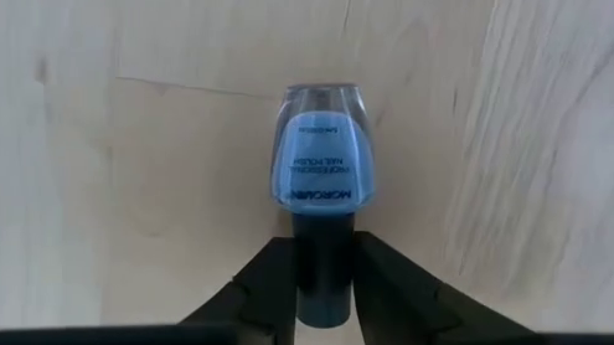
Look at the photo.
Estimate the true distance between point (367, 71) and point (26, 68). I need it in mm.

About 82 millimeters.

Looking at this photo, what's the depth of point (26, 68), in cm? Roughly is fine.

About 9 centimeters.

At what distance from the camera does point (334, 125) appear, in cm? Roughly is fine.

About 8 centimeters.

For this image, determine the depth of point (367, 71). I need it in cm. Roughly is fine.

About 10 centimeters.

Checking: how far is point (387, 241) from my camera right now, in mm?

About 112 millimeters.

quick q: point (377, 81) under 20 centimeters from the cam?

Yes.

